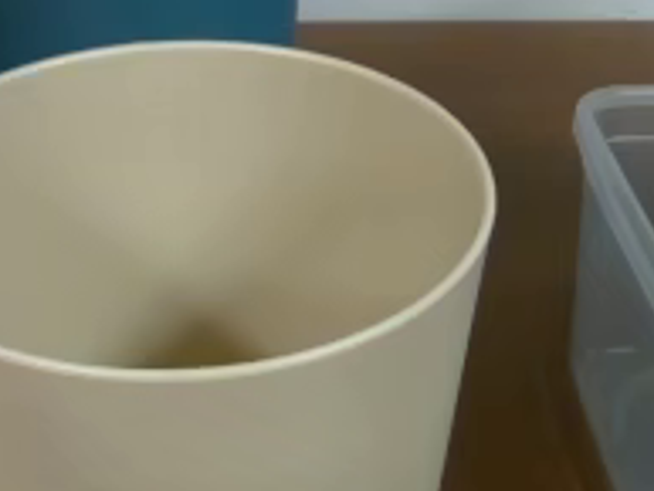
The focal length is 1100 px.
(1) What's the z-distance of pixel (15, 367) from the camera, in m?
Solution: 0.137 meters
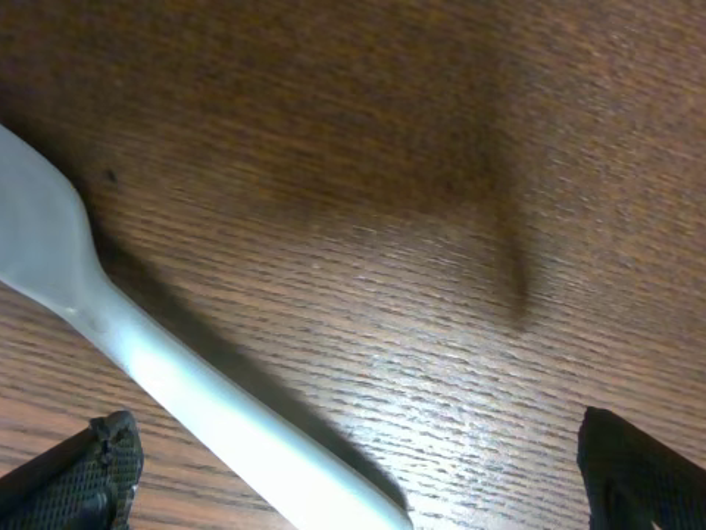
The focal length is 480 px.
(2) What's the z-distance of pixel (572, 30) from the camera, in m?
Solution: 0.095 meters
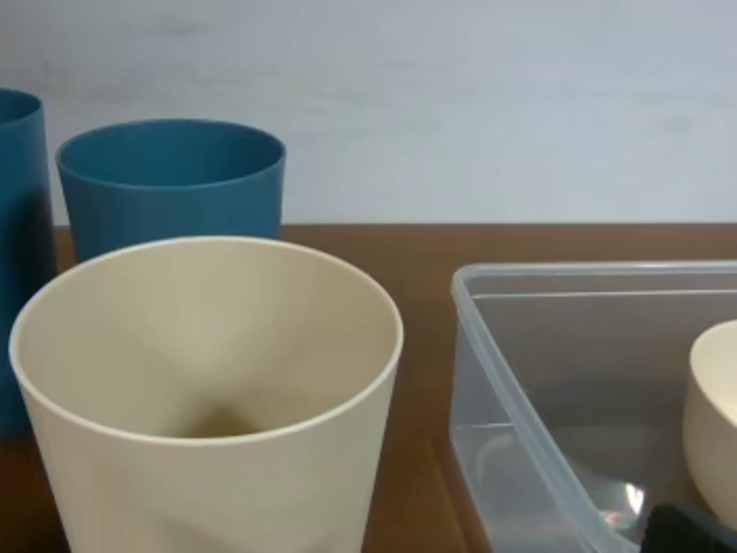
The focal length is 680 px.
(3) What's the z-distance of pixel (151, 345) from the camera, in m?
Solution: 0.198 meters
